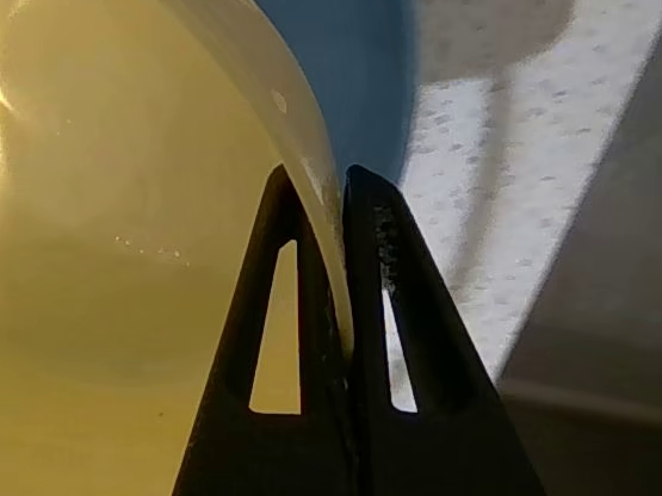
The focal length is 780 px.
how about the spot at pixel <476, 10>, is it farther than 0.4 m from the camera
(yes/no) No
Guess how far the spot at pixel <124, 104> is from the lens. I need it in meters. 0.151 m
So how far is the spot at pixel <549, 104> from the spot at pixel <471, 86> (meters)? 0.024 m
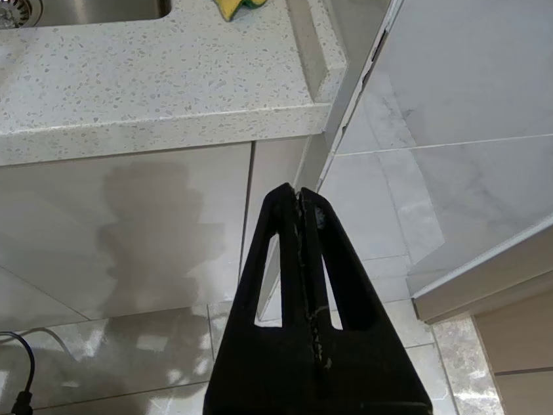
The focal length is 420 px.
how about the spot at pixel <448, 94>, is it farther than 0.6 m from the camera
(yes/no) No
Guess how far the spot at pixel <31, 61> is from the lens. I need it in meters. 0.315 m
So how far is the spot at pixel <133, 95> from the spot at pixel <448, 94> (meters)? 0.236 m
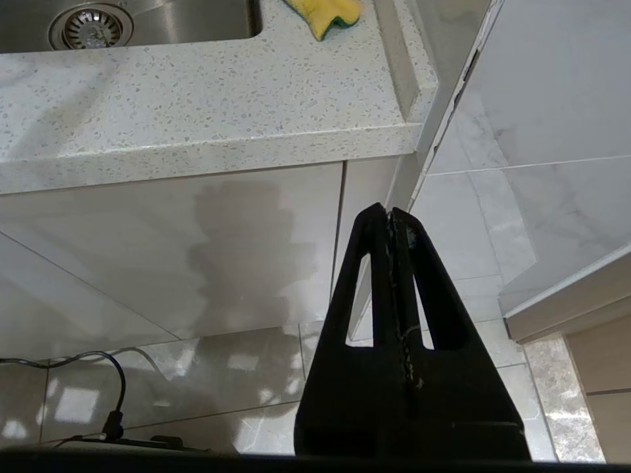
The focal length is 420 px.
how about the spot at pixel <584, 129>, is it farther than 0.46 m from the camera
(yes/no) No
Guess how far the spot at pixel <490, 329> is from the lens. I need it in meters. 1.060 m
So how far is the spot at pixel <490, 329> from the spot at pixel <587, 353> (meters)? 0.231 m
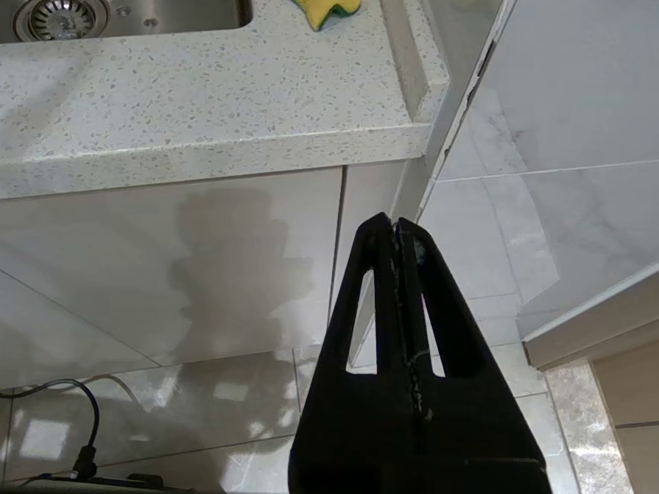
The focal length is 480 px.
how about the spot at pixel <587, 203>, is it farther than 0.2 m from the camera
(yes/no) Yes
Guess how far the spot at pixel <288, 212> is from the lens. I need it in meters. 0.439 m
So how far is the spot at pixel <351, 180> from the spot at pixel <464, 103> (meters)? 0.137 m
